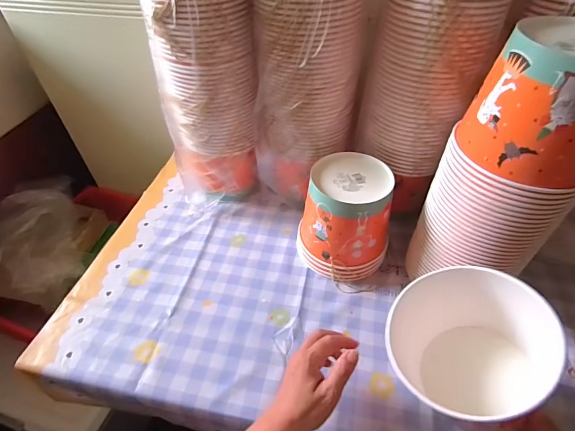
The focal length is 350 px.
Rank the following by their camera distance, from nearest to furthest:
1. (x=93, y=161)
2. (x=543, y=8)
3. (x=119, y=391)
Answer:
(x=543, y=8), (x=119, y=391), (x=93, y=161)

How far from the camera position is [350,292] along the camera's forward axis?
0.607 metres

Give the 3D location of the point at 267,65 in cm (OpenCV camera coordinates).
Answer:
(-3.1, -23.6, 55.0)

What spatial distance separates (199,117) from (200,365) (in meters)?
0.406

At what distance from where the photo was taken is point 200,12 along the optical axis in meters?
0.480

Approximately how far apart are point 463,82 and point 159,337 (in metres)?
0.599

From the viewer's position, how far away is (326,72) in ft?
1.671

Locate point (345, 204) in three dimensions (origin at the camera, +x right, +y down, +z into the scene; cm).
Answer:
(8.6, -1.7, 52.1)

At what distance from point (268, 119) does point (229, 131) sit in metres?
0.076

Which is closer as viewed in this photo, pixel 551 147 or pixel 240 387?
pixel 551 147

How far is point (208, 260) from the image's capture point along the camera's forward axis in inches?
25.89

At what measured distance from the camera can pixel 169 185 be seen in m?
0.826

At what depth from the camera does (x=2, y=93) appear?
101.4 centimetres

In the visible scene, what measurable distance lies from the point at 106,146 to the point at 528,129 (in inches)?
46.33

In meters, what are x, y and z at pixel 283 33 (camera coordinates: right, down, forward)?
(-0.006, -0.261, 0.499)

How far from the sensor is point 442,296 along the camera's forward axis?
48.6 centimetres

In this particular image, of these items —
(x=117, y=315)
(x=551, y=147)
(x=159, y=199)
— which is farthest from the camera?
(x=159, y=199)

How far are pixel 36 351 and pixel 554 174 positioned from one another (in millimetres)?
737

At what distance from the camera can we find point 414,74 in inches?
19.84

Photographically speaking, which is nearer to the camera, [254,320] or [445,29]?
[445,29]

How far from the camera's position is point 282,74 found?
1.785 feet

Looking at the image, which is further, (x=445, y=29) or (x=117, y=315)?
(x=117, y=315)

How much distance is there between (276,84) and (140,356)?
0.474m
